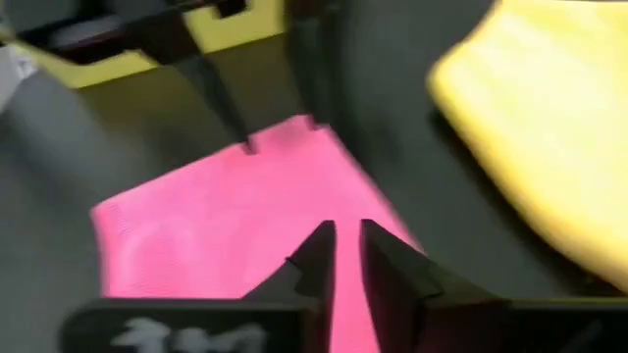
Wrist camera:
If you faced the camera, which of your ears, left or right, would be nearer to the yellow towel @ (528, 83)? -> left
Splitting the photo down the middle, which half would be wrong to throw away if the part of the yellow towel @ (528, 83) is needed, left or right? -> right
